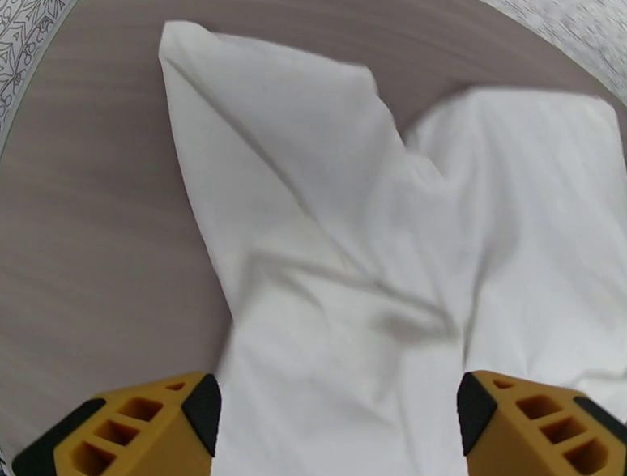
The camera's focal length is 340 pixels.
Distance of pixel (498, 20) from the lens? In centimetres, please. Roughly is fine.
32 centimetres

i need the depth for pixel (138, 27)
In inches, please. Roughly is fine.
9 inches

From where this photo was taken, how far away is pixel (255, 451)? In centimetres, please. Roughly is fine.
20 centimetres

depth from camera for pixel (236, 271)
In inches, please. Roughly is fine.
8 inches

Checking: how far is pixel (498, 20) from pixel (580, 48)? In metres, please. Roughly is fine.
0.15 metres

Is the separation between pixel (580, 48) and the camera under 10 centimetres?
No

